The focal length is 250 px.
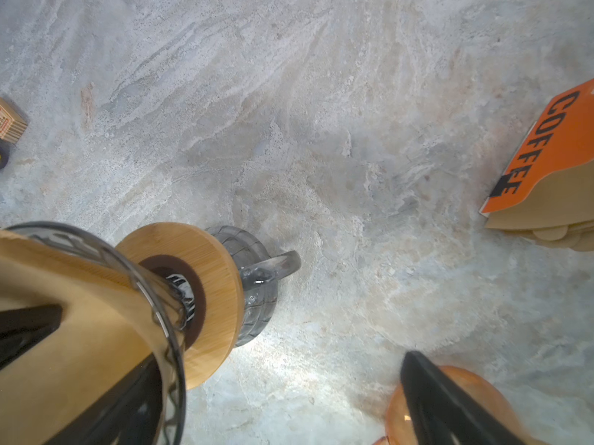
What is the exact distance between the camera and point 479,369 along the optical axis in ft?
0.750

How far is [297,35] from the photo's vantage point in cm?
26.7

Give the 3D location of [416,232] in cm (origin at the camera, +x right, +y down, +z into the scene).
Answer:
(11.2, 0.9, 24.1)

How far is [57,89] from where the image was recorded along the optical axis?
0.997 feet

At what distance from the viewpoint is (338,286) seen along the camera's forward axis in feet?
0.811

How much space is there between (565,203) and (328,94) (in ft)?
0.685

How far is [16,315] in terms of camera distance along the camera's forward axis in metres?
0.098

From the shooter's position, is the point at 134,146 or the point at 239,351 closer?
the point at 239,351

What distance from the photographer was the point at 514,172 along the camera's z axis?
0.219 meters

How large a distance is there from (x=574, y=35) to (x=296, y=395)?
0.404 m

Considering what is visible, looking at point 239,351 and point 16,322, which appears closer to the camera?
point 16,322

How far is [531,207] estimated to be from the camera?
19.8 cm

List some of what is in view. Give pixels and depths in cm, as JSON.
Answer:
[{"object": "little wooden block", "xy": [2, 117], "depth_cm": 29.4}]

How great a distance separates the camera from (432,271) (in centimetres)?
23.8

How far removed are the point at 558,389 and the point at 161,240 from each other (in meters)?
0.336

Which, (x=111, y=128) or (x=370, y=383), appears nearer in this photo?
(x=370, y=383)

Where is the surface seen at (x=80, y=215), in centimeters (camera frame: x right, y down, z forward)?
(-26.1, -0.8, 28.8)

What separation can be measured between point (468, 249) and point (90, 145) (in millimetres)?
427
